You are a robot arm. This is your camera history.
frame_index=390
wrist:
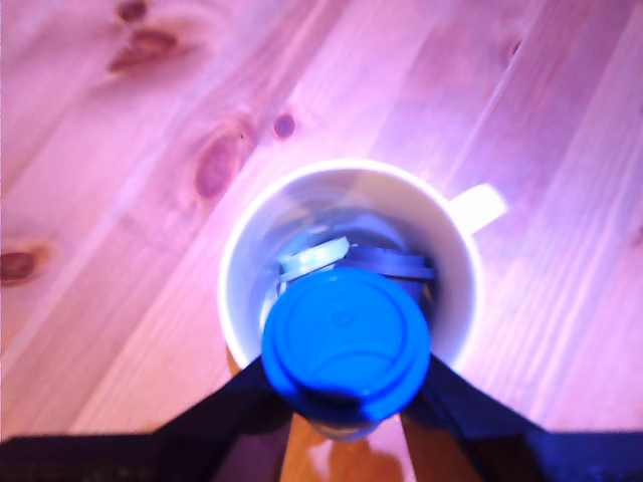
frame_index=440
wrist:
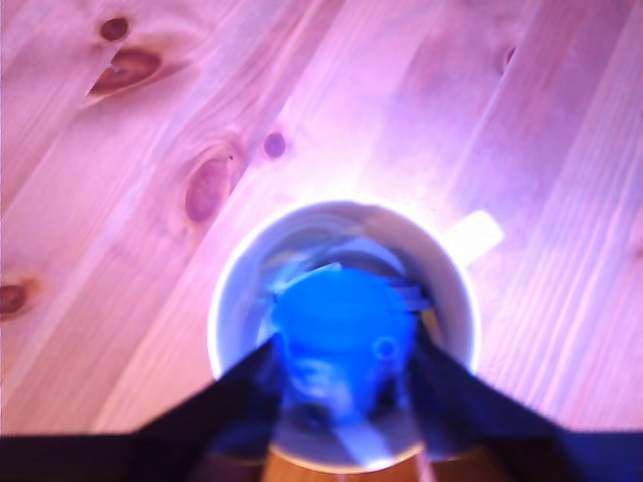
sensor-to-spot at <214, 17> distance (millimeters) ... 245
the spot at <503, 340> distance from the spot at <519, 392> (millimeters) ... 23
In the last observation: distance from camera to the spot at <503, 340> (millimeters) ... 211
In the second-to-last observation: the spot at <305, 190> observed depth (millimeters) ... 161
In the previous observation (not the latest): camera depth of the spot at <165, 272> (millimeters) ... 220
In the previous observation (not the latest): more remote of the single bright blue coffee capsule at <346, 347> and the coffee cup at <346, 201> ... coffee cup
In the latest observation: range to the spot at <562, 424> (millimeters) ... 203
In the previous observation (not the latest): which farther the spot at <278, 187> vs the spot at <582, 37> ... spot at <582, 37>
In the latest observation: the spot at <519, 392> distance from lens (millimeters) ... 206
